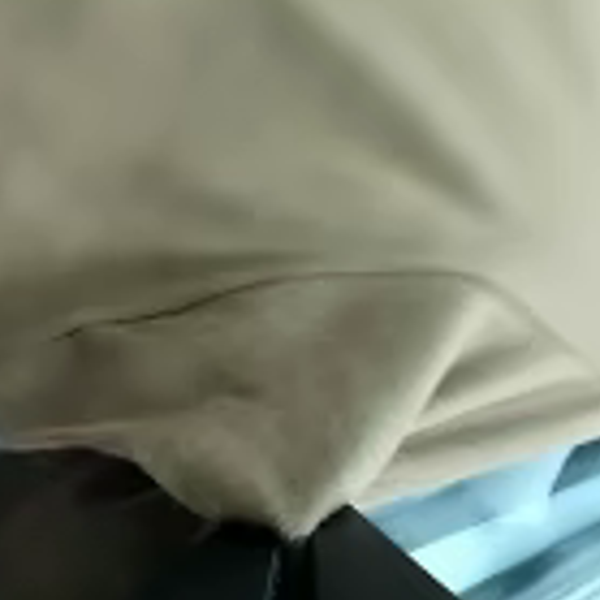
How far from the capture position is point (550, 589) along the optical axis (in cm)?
65.1

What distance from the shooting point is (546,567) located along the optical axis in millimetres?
636

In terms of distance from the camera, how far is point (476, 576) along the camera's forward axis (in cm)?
55.7

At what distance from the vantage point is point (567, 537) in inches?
25.54

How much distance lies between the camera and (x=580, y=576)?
0.689 meters

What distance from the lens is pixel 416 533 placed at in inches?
19.06

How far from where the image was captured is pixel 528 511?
1.915 feet

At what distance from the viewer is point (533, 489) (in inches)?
22.68
